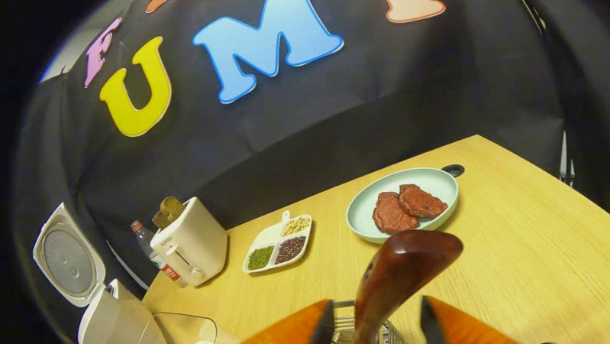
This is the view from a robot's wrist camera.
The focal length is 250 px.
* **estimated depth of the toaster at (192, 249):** 48.4cm.
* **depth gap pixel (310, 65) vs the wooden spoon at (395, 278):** 46.2cm.
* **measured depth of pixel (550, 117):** 38.0cm.
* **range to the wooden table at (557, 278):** 12.0cm.
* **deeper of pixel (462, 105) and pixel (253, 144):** Pixel (253, 144).
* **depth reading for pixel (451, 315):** 9.0cm.
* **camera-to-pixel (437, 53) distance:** 45.9cm.
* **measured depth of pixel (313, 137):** 59.4cm.
